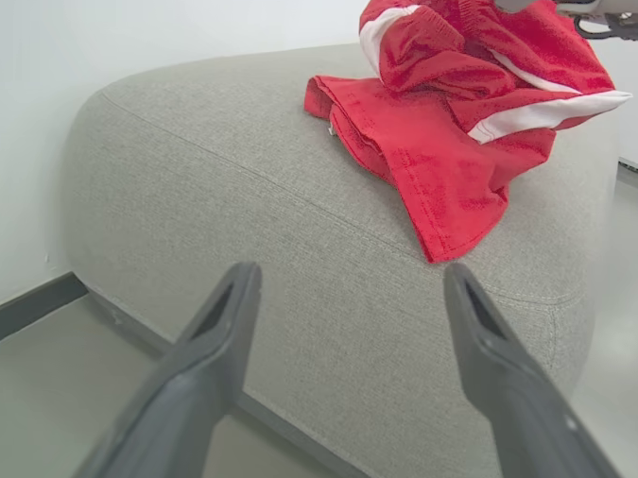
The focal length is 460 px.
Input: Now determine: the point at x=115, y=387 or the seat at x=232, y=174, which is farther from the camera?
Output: The point at x=115, y=387.
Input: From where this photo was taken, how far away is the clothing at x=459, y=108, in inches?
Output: 16.0 in.
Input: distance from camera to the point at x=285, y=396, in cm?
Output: 44.9 cm.
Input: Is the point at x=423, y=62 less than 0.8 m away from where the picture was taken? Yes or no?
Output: Yes.
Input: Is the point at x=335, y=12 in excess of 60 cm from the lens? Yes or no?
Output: Yes.
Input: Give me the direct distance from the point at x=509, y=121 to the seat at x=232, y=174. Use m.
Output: 0.252 m.
